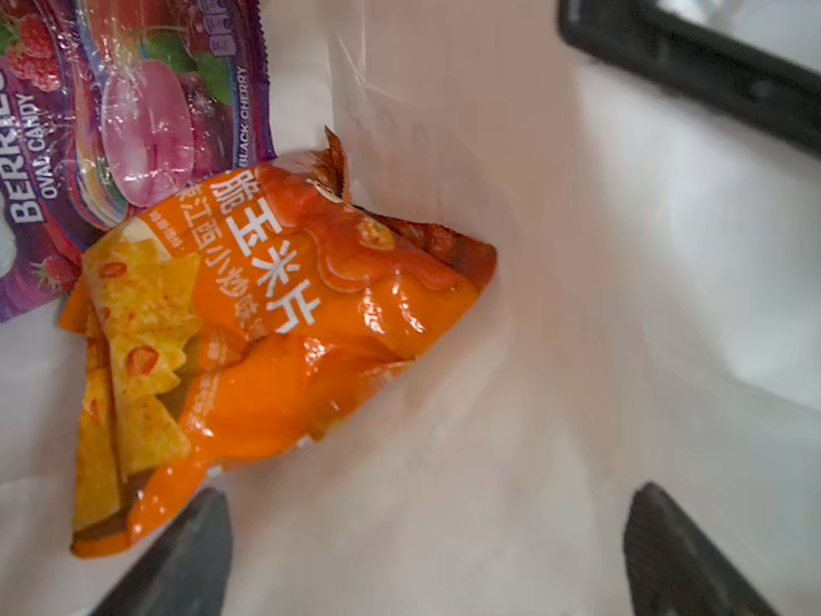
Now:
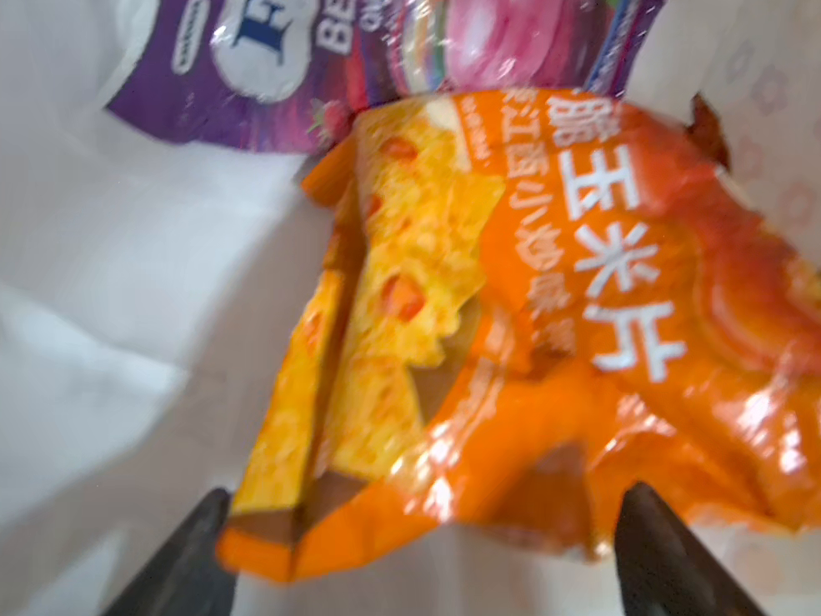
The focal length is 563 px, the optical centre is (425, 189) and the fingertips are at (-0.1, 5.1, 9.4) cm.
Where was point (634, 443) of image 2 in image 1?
[322, 362]
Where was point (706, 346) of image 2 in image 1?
[329, 292]
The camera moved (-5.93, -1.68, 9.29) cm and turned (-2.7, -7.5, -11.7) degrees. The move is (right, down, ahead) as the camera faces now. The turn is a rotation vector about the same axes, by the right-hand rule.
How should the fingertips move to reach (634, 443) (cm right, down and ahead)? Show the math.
Match in image 1: (322, 362)
Lens distortion: small
Corrected for the turn = (322, 362) rotated by (2.7, 7.5, 11.7) degrees = (368, 314)
Shift in x = 368 − 634 = -266 px
Pixels from centre = 368 − 425 = -57 px
Depth = (focal length × move right − pixels from centre × move ahead) ÷ shift = (563 × (-5.93) − (-57) × 9.29) ÷ (-266) = (-3338.59 − (-529.53)) ÷ (-266) = -2809.06 ÷ (-266) = 10.6 cm
Right of the camera ≈ 4.0 cm
Down from the camera ≈ 4.5 cm
Offset = (right, down, depth) − fingertips = (4.0, 4.5, 10.6) − (-0.1, 5.1, 9.4) = (4.1, -0.6, 1.2) cm
Between the fingers? maybe
